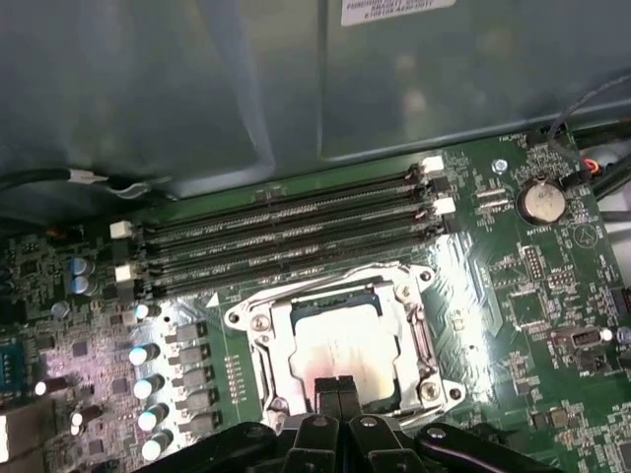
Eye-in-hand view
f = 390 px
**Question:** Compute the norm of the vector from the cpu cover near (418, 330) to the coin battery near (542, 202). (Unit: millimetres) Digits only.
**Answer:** 89

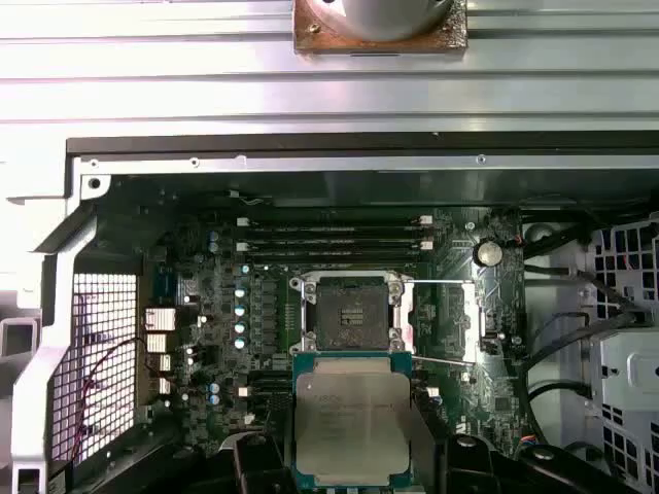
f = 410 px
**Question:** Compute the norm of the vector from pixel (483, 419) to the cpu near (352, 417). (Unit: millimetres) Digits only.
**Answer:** 226

